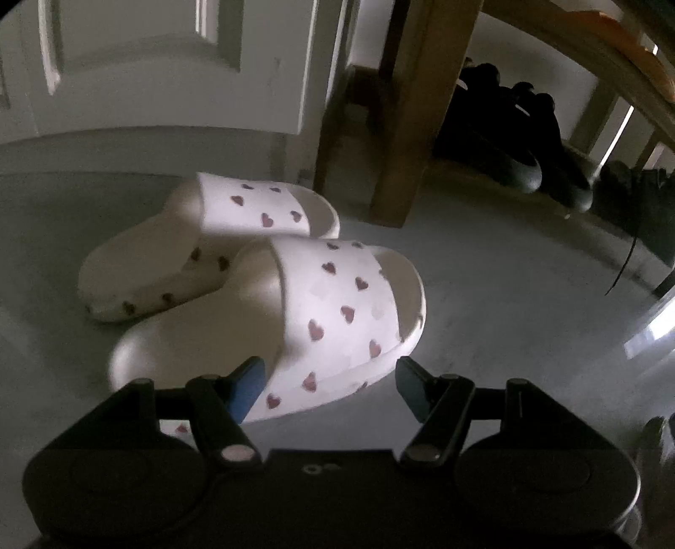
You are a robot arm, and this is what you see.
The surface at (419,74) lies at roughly 7.7 inches from the camera.
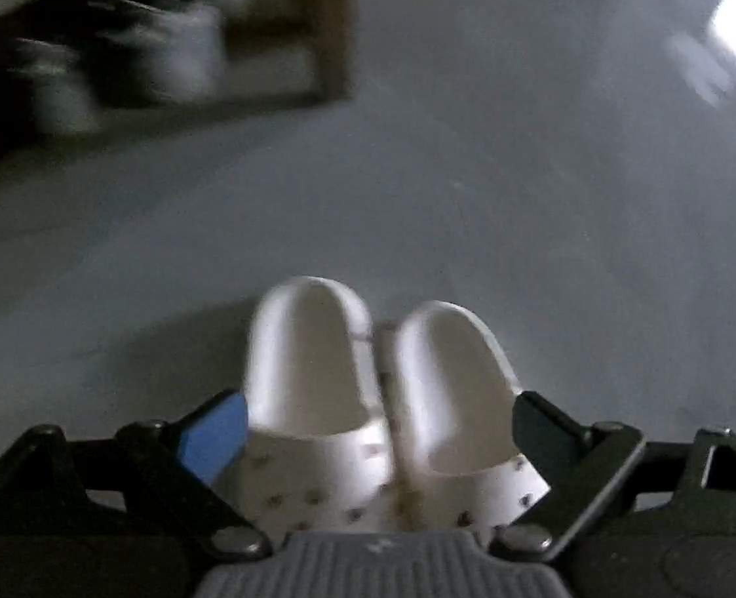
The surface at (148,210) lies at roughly 17.5 inches from the camera.
